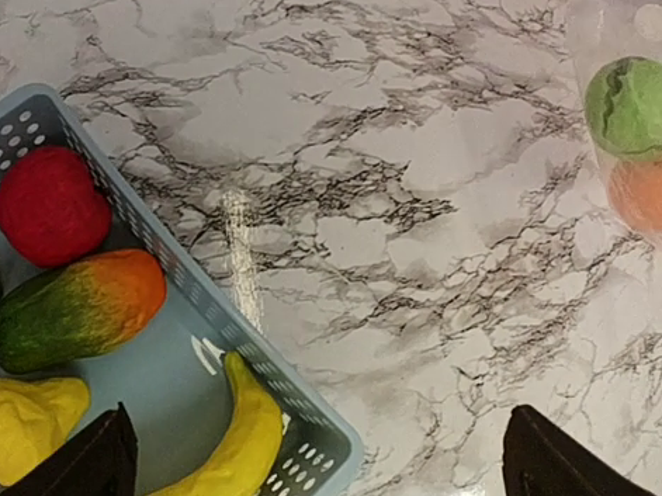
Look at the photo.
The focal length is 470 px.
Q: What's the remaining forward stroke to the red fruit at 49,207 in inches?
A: 6.0 inches
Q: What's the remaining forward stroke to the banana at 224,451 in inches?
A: 3.5 inches
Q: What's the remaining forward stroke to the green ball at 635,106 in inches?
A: 8.7 inches
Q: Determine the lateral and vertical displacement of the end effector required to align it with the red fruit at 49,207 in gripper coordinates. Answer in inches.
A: left: 6.0 inches; down: 0.8 inches
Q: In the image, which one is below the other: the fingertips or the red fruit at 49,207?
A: the fingertips
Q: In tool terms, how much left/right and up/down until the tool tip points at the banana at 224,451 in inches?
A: left: 2.0 inches; down: 5.5 inches
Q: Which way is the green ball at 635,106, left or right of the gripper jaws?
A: right
